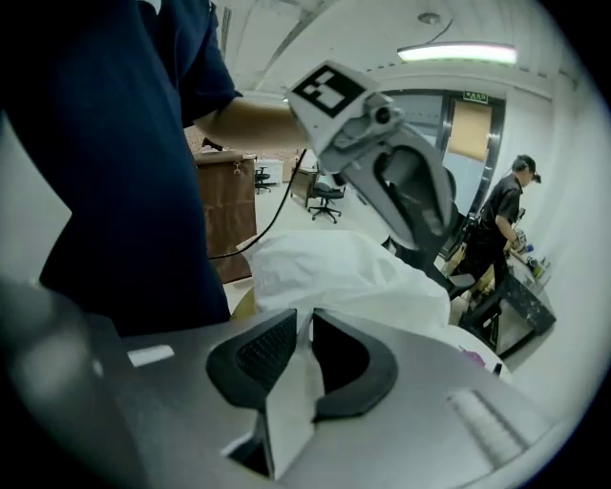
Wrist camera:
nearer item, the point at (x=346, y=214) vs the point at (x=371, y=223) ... the point at (x=371, y=223)
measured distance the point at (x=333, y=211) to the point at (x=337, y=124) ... 2706 mm
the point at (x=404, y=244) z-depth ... 121 mm
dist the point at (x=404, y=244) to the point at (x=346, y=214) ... 2730 mm
